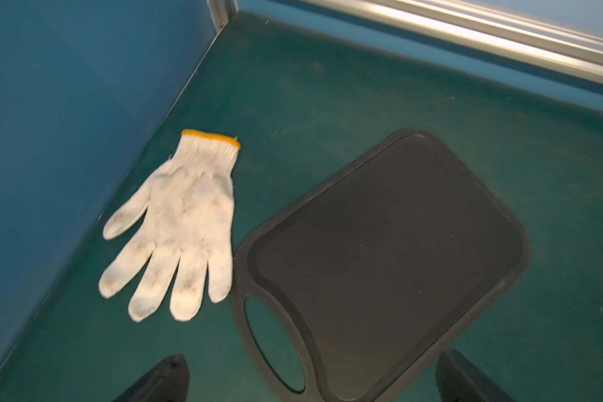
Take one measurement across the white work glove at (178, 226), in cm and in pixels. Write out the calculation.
Physical span ≈ 13.9 cm
Edges: (106, 222), (230, 230)
Span in the image = √((230 − 106)² + (230 − 222)²) = 124 px
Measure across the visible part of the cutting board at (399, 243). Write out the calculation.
Physical span ≈ 31.3 cm
Edges: (262, 373), (473, 173)
Span in the image = √((473 − 262)² + (373 − 173)²) = 291 px
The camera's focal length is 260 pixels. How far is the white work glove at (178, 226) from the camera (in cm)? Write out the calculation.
Depth = focal length × physical span / span in the image = 260 × 13.9 / 124 = 29.1 cm
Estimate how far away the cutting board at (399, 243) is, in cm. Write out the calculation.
Depth = focal length × physical span / span in the image = 260 × 31.3 / 291 = 28.0 cm
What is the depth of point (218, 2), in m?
0.411
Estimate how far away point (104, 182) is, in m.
0.316
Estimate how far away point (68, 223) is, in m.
0.286
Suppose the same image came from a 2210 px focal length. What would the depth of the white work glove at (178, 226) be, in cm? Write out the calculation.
Depth = focal length × physical span / span in the image = 2210 × 13.9 / 124 = 247.7 cm
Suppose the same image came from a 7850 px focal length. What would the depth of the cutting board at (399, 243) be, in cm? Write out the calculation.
Depth = focal length × physical span / span in the image = 7850 × 31.3 / 291 = 844.3 cm
